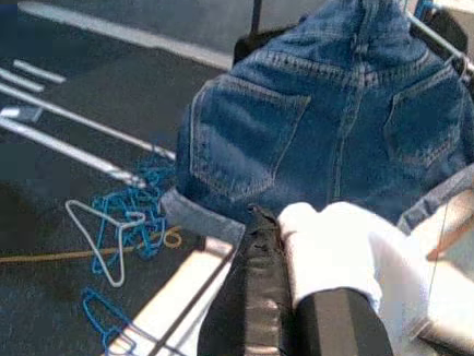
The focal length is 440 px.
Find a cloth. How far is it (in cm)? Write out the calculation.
Position in the image: (344, 110)
Edge pixels: (194, 230), (446, 64)
Span in pixels = √((446 − 194)² + (230 − 64)²) = 302 px
Real span ≈ 36.7 cm
Distance = focal length × real span / span in pixels = 440 × 36.7 / 302 = 53.5 cm
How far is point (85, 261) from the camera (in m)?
1.190
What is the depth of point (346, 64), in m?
0.489
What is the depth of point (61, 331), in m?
1.021
